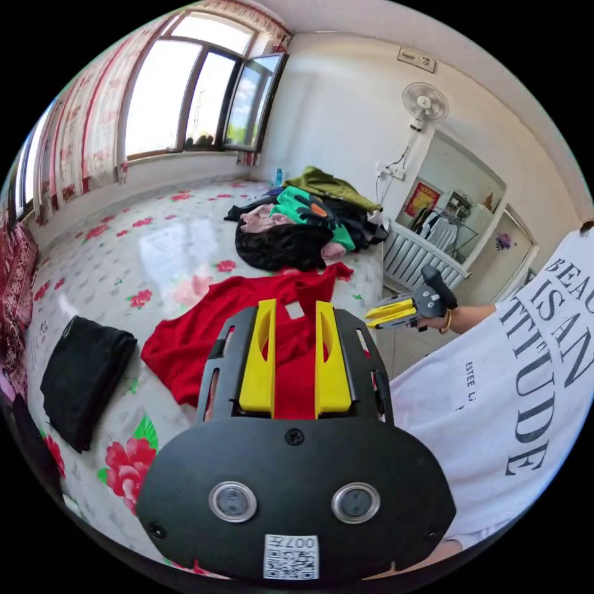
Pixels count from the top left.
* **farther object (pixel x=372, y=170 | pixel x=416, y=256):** pixel x=416, y=256
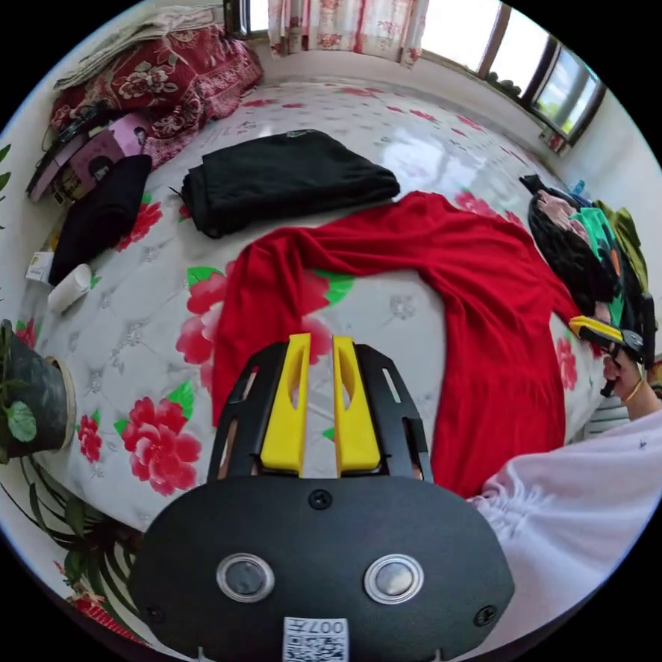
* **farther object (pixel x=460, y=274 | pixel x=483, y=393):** pixel x=460, y=274
